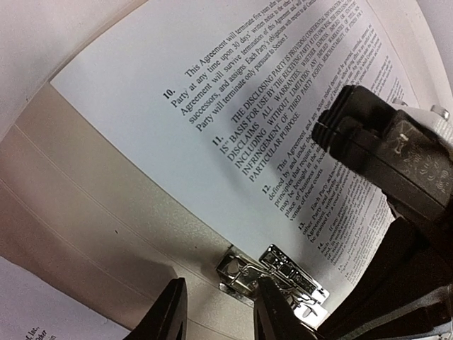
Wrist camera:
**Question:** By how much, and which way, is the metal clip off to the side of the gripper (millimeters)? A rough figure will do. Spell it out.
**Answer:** Right nine millimetres

